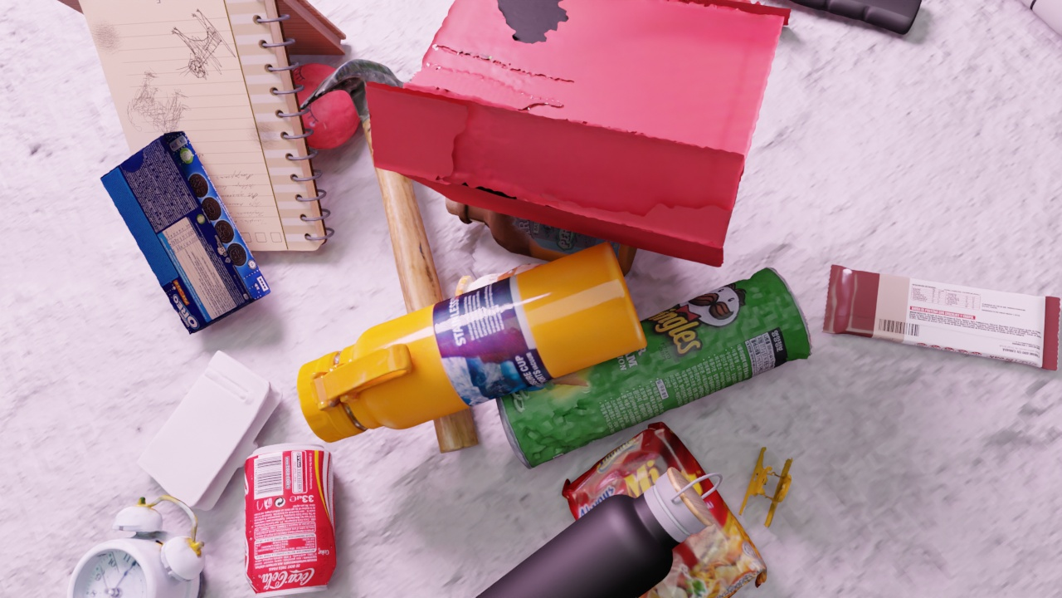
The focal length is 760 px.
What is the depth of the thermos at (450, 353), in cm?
51.5
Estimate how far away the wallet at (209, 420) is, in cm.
62.1
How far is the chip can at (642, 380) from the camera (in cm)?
55.5
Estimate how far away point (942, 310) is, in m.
0.555
